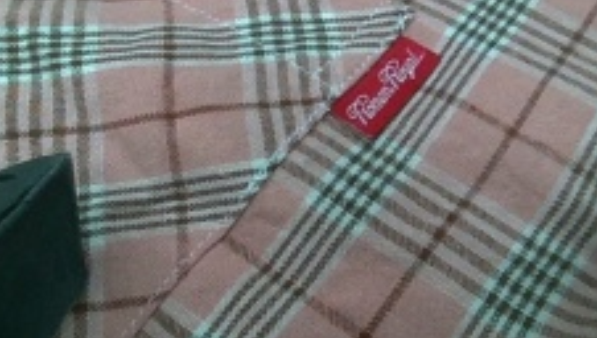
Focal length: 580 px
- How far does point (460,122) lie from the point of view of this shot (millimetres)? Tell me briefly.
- About 105 mm from the camera.
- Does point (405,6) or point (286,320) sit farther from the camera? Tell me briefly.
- It would be point (405,6).
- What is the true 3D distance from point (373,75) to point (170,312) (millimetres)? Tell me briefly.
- That's roughly 56 mm.
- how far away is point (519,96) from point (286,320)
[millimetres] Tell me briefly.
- Roughly 59 mm.
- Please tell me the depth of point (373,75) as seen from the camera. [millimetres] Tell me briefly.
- 109 mm.
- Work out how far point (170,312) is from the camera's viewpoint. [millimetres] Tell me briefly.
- About 91 mm.
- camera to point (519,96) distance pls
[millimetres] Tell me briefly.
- Somewhere near 107 mm.
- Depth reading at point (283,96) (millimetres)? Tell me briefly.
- Depth: 106 mm.
